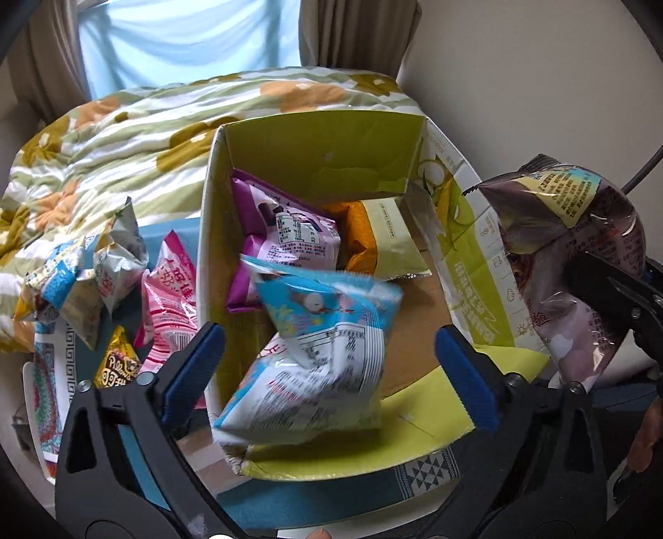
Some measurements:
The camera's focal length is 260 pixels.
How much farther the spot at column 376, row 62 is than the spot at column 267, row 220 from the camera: 34 inches.
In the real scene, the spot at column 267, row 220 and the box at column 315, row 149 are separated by 5 inches, point to point.
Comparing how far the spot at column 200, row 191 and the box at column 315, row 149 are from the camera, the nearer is the box at column 315, row 149.
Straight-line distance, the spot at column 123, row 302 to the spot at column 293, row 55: 55 inches.
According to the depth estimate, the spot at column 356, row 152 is 12 inches from the camera.
